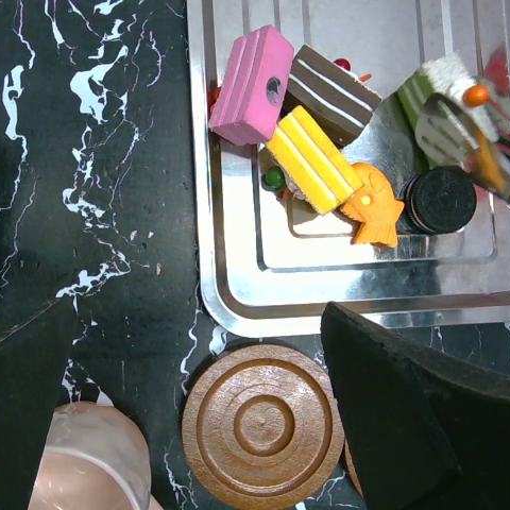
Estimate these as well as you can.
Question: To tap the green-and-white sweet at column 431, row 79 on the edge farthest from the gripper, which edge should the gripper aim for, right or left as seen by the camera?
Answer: Right.

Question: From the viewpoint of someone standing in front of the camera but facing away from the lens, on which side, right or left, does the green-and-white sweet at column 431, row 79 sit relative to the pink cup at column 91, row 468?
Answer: Right.

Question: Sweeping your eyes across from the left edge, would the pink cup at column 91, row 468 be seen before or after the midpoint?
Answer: Before.

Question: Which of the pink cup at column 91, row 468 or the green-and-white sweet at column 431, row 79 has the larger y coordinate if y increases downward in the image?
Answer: The pink cup.

